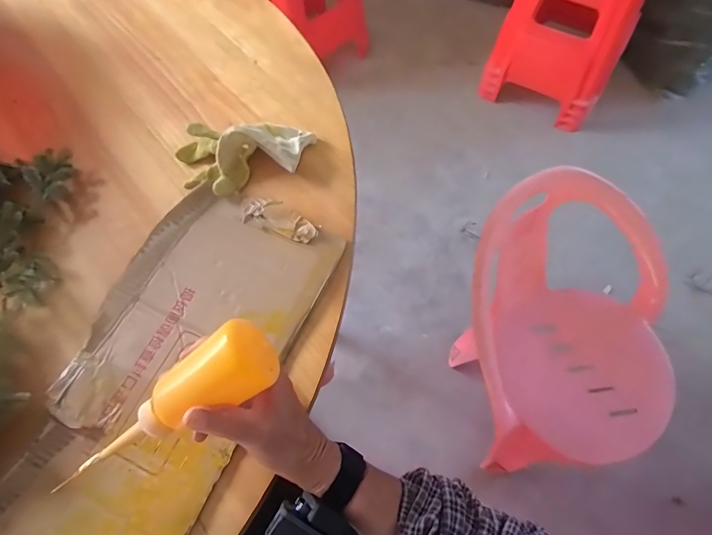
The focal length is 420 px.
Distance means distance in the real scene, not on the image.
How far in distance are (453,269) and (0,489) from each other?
1.054m

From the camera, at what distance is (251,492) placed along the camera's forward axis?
1.181 ft

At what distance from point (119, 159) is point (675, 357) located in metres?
1.309

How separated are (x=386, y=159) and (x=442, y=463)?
904mm

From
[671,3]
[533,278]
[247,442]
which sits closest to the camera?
[247,442]

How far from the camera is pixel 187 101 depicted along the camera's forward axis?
21.73 inches

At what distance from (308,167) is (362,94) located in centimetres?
105.0

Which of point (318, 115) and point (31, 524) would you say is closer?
point (31, 524)

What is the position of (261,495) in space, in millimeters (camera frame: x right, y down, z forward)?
(-81, 196, 360)

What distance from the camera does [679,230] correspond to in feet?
4.236

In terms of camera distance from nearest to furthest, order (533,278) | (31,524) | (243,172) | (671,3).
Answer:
1. (31,524)
2. (243,172)
3. (533,278)
4. (671,3)

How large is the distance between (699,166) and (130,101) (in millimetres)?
1710

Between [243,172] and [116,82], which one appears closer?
[243,172]

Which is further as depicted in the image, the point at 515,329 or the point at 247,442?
the point at 515,329

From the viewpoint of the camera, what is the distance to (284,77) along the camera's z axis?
1.874 ft

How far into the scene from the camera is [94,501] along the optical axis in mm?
358

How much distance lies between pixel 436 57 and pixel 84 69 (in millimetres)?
1311

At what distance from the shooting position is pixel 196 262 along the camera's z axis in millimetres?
445

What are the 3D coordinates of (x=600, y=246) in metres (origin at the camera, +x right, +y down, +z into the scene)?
(0.699, -0.059, 1.198)

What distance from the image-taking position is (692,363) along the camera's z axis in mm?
1064

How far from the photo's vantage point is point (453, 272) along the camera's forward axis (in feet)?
3.978

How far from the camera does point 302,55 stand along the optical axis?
22.94 inches

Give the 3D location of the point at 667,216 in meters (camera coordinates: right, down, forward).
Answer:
(0.978, -0.160, 1.319)
